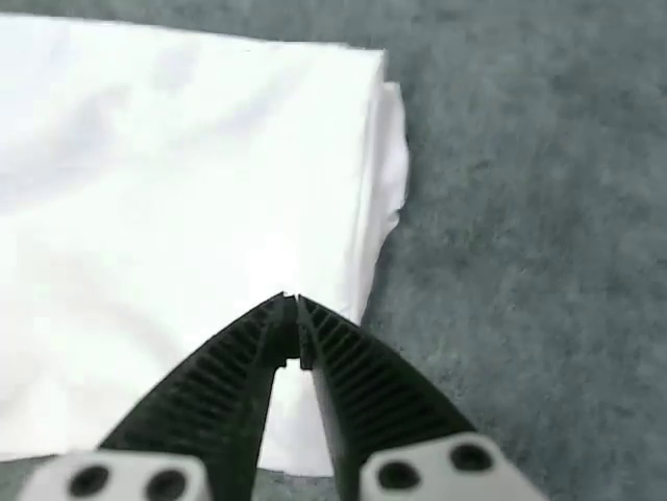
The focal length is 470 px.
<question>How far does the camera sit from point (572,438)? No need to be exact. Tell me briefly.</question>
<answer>Point (572,438) is at a depth of 8 in.</answer>
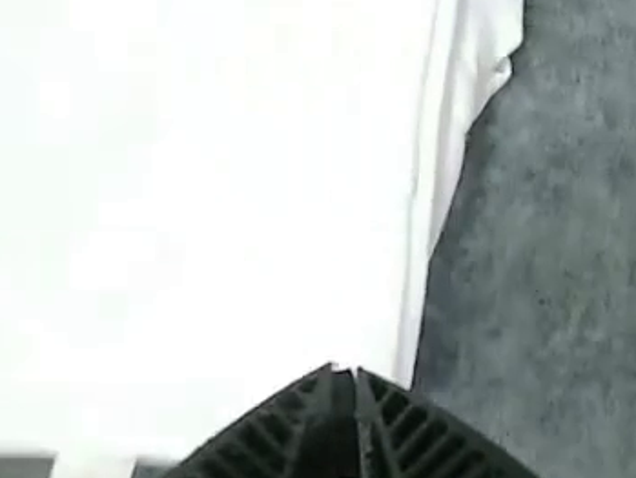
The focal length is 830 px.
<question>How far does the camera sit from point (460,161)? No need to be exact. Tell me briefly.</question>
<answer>Point (460,161) is at a depth of 7 in.</answer>
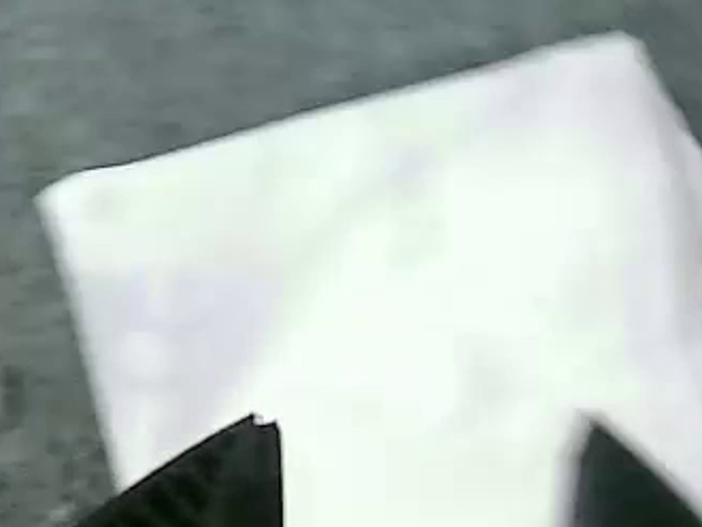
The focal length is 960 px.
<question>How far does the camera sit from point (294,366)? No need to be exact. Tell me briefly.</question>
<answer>Point (294,366) is at a depth of 10 in.</answer>
